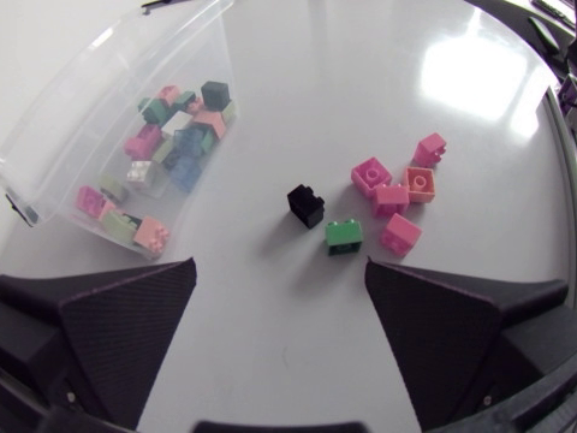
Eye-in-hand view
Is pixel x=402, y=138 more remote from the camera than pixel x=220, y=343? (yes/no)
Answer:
Yes.
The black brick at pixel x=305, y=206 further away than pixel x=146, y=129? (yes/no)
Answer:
Yes.
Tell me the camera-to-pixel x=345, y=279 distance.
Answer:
25 centimetres.
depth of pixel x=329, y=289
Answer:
25 centimetres.
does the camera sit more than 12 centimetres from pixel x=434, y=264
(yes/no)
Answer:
Yes.
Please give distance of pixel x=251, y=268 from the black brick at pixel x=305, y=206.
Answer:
8 centimetres.
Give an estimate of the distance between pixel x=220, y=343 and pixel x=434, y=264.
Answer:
22 centimetres.
